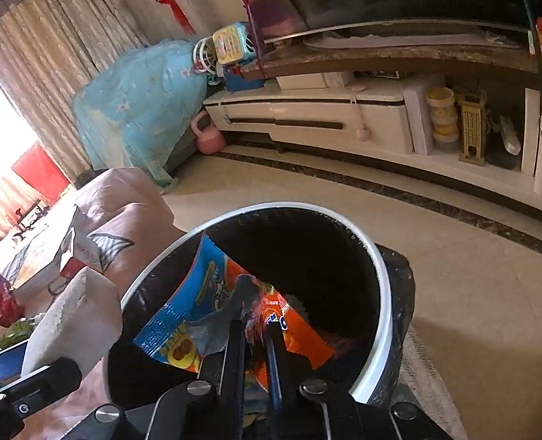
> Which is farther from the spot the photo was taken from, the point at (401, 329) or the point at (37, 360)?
The point at (401, 329).
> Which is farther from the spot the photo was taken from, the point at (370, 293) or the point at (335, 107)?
The point at (335, 107).
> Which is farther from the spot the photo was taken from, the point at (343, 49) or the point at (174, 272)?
The point at (343, 49).
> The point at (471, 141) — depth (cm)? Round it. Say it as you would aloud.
Seventy-two centimetres.
